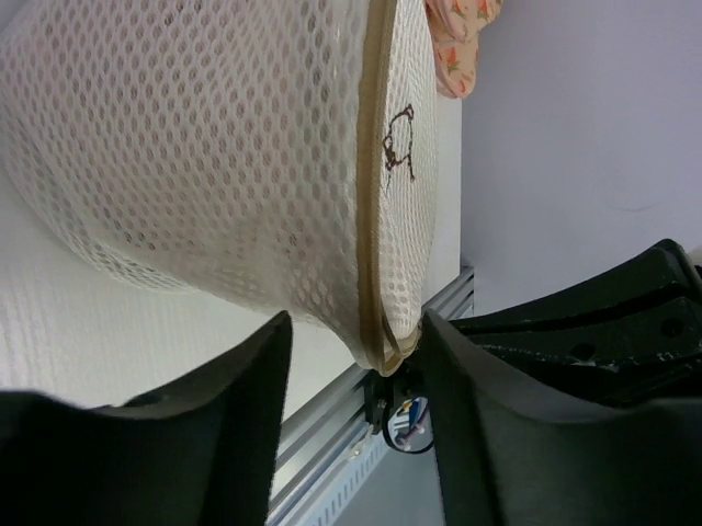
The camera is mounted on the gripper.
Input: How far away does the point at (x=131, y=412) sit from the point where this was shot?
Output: 6.3 cm
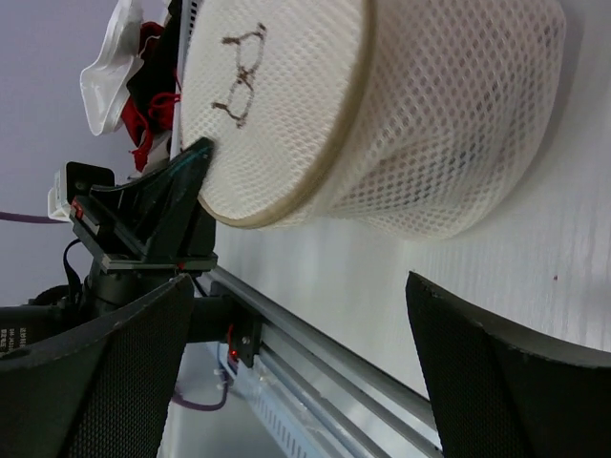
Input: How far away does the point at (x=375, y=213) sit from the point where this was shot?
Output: 19.3 cm
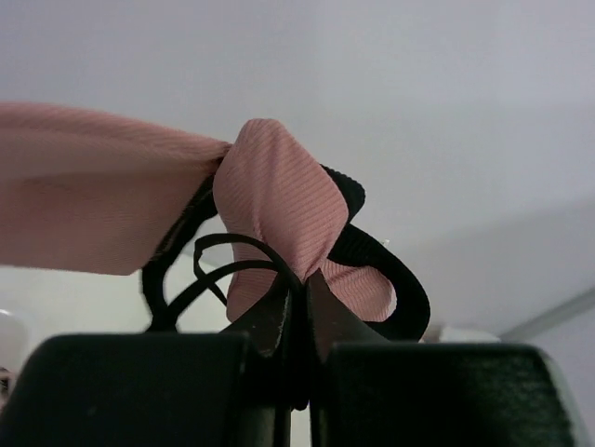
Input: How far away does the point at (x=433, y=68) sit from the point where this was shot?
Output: 45.0 cm
